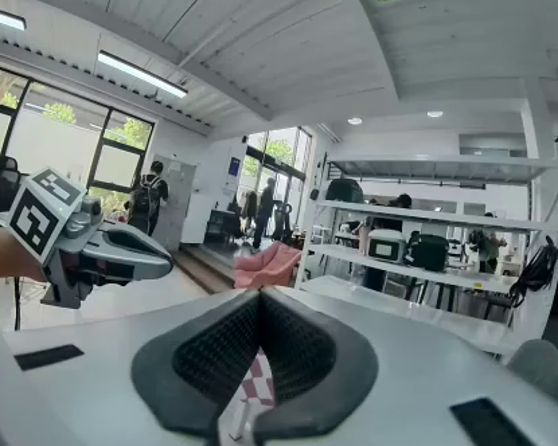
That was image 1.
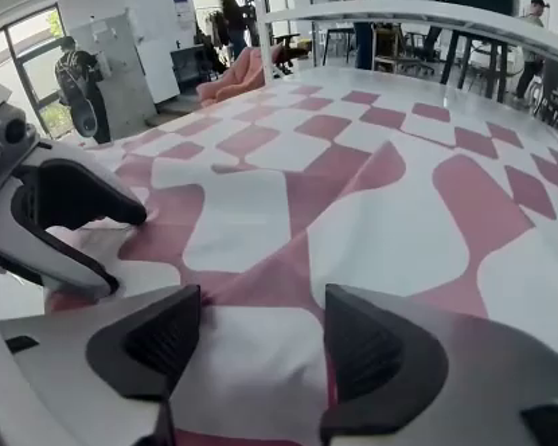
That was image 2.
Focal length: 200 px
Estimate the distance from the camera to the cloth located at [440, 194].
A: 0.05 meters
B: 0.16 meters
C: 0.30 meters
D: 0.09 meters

B: 0.16 meters

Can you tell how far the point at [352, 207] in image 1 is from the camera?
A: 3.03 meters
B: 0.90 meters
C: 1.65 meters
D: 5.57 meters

C: 1.65 meters

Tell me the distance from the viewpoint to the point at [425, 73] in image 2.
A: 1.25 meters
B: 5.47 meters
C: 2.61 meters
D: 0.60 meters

C: 2.61 meters

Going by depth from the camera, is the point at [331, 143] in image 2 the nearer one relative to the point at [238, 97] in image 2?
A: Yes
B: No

A: Yes

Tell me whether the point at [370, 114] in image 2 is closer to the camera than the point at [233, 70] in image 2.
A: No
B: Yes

B: Yes

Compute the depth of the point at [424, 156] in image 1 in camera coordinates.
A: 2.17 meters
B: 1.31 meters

B: 1.31 meters

